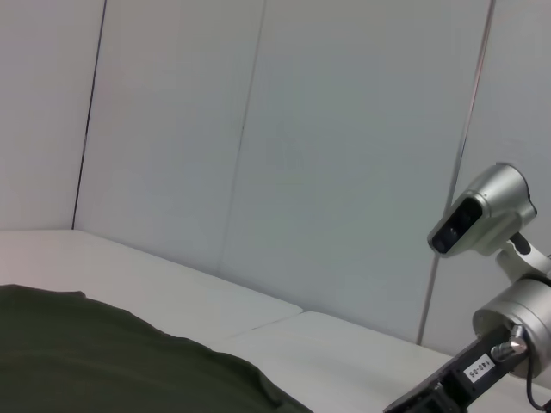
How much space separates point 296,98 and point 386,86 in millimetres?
159

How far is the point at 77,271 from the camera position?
33.43 inches

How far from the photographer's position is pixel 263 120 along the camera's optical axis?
94.4cm

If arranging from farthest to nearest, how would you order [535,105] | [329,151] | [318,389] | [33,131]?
[33,131] > [329,151] > [535,105] > [318,389]

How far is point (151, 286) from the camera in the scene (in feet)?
2.76

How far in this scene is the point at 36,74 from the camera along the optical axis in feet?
3.35

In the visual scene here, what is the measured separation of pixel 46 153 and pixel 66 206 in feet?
0.43

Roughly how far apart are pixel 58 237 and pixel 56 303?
0.43 m

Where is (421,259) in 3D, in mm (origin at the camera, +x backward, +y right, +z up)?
(-809, 233, -76)

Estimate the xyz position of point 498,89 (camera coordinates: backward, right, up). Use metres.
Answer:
(-0.754, 0.327, 0.172)

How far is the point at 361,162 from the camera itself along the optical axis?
85.4 centimetres

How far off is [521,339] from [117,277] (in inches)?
24.50

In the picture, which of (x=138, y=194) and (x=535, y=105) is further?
(x=138, y=194)

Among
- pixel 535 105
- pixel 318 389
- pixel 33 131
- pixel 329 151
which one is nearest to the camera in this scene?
pixel 318 389

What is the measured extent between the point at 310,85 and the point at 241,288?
376 millimetres

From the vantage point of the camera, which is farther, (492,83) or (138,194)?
(138,194)

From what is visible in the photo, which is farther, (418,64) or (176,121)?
(176,121)

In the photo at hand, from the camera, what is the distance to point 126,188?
1104 millimetres

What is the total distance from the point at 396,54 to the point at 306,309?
0.44 metres

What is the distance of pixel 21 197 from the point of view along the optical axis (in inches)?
41.19

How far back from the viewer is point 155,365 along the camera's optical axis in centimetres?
55.0

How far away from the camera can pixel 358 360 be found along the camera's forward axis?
68.7cm

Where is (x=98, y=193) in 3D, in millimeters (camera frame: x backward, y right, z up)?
(-1138, -369, 37)
